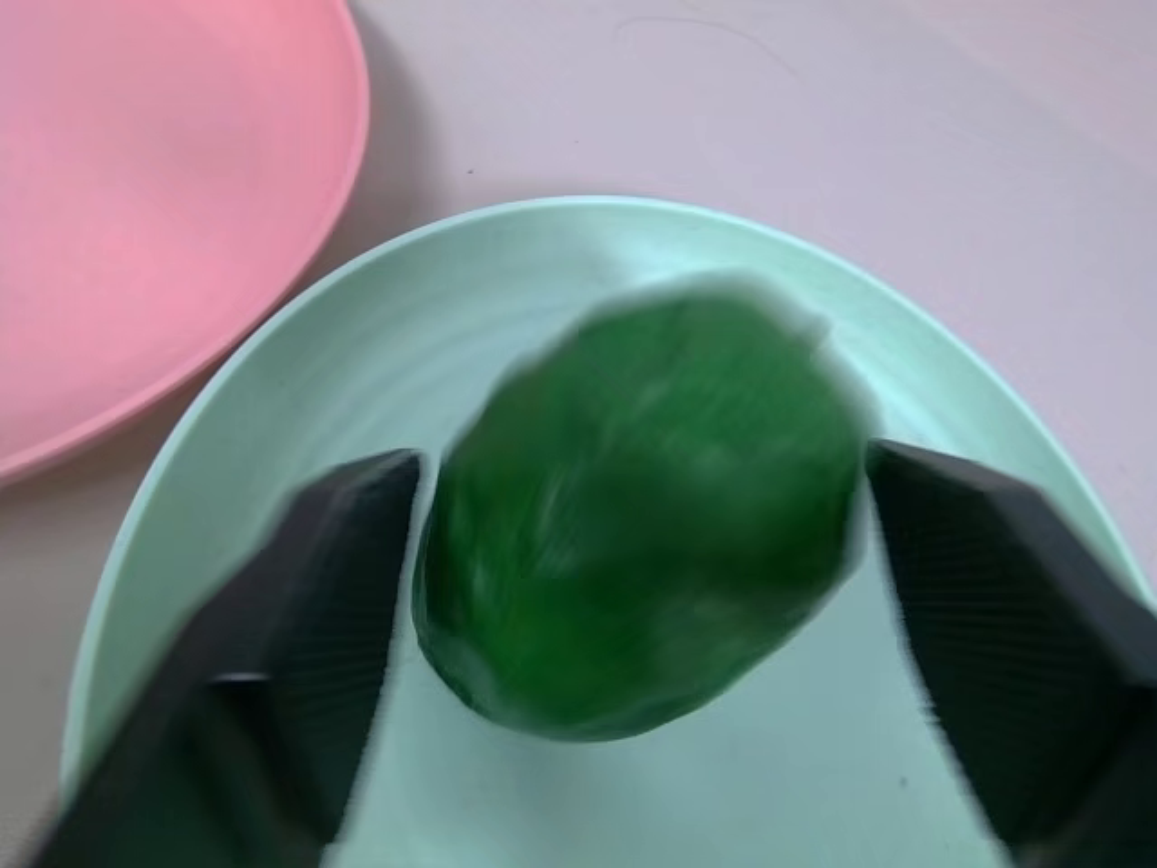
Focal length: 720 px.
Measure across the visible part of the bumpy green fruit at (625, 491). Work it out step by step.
Physical size ≈ 5.0 cm
Edge pixels: (528, 360), (754, 666)
Size in pixels = √((754 − 528)² + (666 − 360)²) = 380 px
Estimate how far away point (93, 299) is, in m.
0.134
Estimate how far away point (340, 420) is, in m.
0.131
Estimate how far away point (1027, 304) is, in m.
0.216
